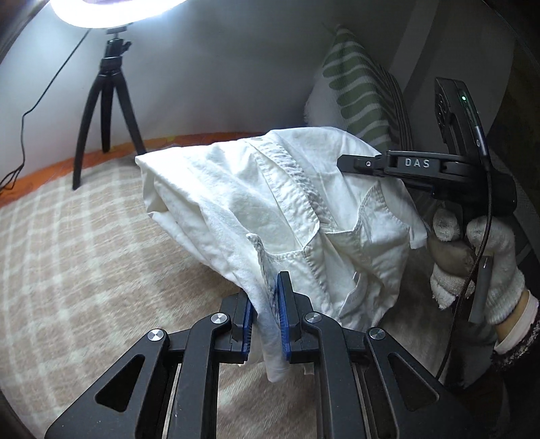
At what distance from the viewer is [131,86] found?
0.236 meters

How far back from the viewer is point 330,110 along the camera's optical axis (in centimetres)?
47.6

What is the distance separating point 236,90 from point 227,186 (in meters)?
0.373

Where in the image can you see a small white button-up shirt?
(270, 203)

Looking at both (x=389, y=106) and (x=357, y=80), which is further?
(x=389, y=106)

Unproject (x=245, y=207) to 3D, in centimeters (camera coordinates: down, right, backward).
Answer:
(-1.0, -1.2, -12.1)

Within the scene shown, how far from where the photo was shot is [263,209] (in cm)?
12.7

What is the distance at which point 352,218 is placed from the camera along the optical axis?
0.478 ft

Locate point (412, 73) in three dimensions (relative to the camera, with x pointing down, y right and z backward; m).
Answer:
(-0.713, 0.686, -0.610)

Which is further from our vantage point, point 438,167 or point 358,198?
point 358,198

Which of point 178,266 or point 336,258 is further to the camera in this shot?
point 178,266

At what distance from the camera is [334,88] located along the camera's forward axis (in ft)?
1.465

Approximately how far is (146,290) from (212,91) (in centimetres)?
37.7

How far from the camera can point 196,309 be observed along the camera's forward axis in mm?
160

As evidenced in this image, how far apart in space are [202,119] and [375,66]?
1.877 feet

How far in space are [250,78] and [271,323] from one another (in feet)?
1.517

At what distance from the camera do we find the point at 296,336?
68 mm

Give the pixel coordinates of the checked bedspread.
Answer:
[68,253]

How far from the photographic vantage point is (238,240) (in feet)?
0.337
